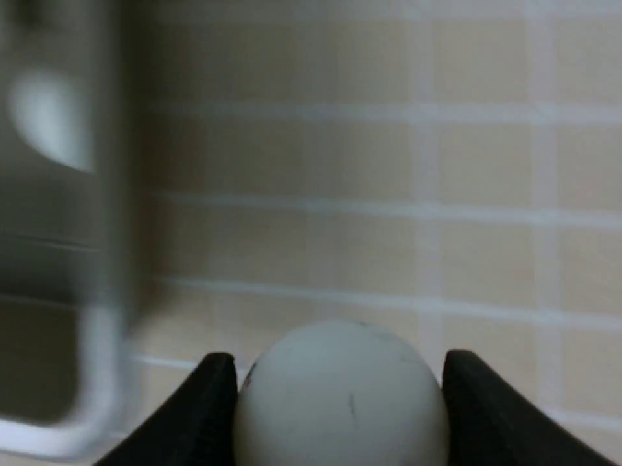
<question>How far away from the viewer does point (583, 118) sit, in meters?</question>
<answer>0.231 m</answer>
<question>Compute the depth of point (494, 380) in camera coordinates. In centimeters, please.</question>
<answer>9.9 cm</answer>
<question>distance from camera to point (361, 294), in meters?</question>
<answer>0.255 m</answer>
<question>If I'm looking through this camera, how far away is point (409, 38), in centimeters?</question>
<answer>24.4 cm</answer>
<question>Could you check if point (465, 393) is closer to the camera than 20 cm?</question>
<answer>yes</answer>
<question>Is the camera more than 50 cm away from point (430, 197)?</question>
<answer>no</answer>
